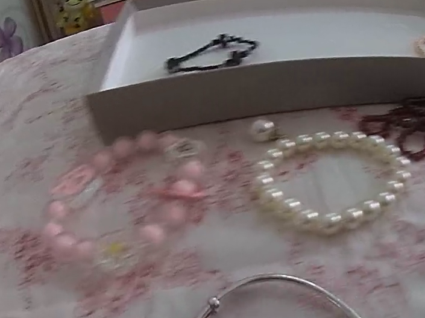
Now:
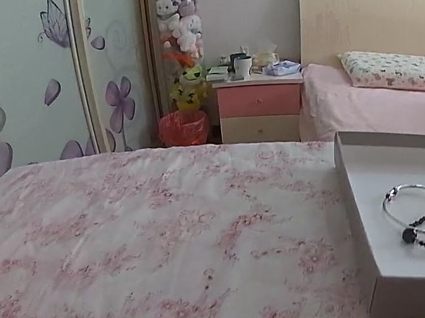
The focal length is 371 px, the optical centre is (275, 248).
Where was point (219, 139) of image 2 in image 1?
hidden
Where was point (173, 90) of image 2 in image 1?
[59, 19]
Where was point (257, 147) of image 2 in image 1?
[72, 37]
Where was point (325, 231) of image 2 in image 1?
hidden
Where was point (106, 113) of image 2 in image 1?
out of view
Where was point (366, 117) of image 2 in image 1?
hidden
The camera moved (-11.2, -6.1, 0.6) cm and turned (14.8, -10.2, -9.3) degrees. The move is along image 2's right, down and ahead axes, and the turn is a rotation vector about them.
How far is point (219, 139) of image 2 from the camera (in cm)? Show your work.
Same point in image 1: hidden, so can't triangulate
Depth ≈ 206.4 cm
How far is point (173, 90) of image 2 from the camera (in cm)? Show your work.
Same point in image 1: (59, 19)
Lens distortion: too large to triangulate
Depth ≈ 193.9 cm
